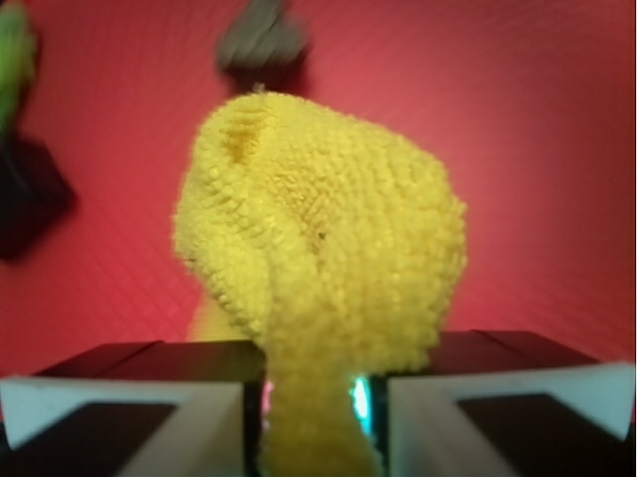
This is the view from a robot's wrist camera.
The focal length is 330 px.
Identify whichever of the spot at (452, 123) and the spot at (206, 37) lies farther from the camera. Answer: spot at (206, 37)
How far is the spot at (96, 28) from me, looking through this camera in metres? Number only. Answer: 0.166
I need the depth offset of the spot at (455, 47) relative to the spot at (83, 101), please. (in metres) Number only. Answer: -0.027
